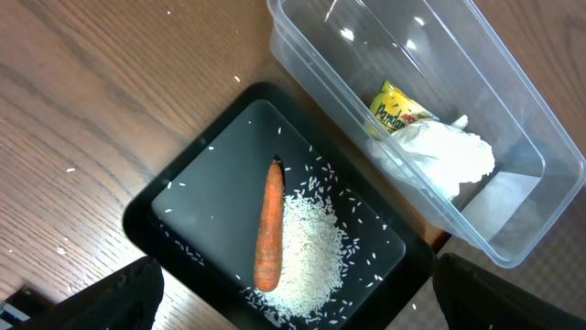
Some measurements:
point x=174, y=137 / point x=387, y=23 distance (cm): 26
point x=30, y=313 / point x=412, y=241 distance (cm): 39
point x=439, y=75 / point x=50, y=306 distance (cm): 46
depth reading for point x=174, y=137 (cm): 29
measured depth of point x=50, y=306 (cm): 28
